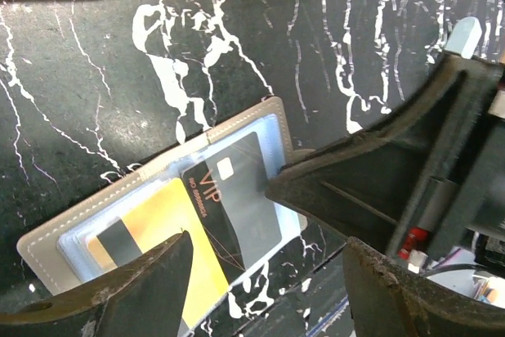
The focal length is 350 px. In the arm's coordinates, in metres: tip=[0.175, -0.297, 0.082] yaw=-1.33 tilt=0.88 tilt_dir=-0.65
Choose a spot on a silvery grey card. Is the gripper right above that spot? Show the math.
Silvery grey card: pixel (252, 204)
Where the gripper would land: (189, 203)
Error right in the image ≈ 0.043 m
Error up in the image ≈ -0.013 m
Image right, in the arm's axes = (cos(yaw), sin(yaw)) = (cos(-1.33), sin(-1.33)) = (0.238, -0.971)
Image up, in the arm's axes = (-sin(yaw), cos(yaw)) = (0.971, 0.238)
Move = error right · image right + error up · image up = 0.043 · (0.238, -0.971) + (-0.013) · (0.971, 0.238) = (-0.002, -0.045) m
Goal = tip + move = (0.175, -0.297) + (-0.002, -0.045) = (0.173, -0.342) m
Distance to move = √((-0.002)² + (-0.045)²) = 0.045 m
Lined up (within 0.02 m)? 0.045 ≥ 0.02, so no
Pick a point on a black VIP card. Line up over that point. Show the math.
Black VIP card: pixel (212, 204)
Where the gripper would land: (189, 203)
Error right in the image ≈ 0.013 m
Error up in the image ≈ -0.004 m
Image right, in the arm's axes = (cos(yaw), sin(yaw)) = (cos(-1.33), sin(-1.33)) = (0.238, -0.971)
Image up, in the arm's axes = (-sin(yaw), cos(yaw)) = (0.971, 0.238)
Move = error right · image right + error up · image up = 0.013 · (0.238, -0.971) + (-0.004) · (0.971, 0.238) = (-0.001, -0.014) m
Goal = tip + move = (0.175, -0.297) + (-0.001, -0.014) = (0.174, -0.311) m
Distance to move = √((-0.001)² + (-0.014)²) = 0.014 m
Lined up before moving (within 0.02 m)? 0.014 < 0.02, so yes
